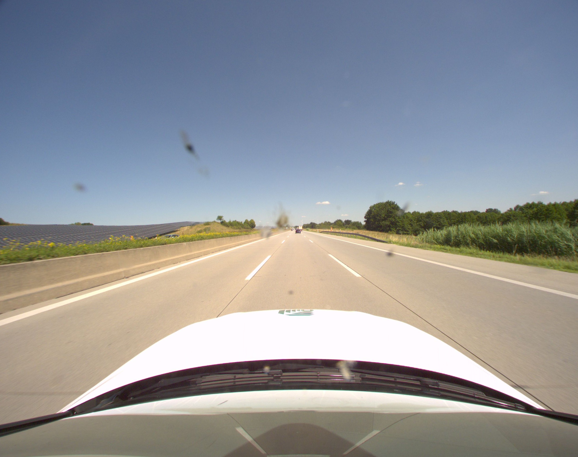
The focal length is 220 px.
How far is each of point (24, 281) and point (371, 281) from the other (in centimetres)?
805

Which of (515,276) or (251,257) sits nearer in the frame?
(515,276)

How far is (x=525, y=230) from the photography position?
1195 centimetres

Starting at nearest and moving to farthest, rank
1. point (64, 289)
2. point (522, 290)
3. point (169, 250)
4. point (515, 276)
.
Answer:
point (522, 290) → point (64, 289) → point (515, 276) → point (169, 250)

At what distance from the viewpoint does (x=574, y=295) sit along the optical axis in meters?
4.62

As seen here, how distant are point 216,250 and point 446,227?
20466mm

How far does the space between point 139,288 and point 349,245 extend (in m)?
15.5

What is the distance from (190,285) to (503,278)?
9.07m

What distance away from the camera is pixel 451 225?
19080mm

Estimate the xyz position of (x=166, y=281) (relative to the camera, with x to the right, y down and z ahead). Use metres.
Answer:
(-3.78, 1.61, 6.44)

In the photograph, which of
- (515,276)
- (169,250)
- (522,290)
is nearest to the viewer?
(522,290)

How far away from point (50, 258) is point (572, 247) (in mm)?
19714

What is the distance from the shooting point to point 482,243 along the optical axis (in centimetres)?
1483

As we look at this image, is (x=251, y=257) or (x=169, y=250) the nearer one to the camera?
(x=169, y=250)

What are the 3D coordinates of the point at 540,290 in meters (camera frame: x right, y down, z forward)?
(5.65, 1.43, 4.94)

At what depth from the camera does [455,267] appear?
7863 millimetres

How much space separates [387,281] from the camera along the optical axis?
19.7 feet

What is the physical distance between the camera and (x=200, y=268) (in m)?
8.75

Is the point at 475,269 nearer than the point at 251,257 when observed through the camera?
Yes

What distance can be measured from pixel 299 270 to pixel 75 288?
628 centimetres

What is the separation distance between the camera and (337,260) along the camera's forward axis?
34.7ft

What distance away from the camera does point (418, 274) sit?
22.5ft

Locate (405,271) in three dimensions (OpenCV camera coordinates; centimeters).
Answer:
(381, 148, 736)
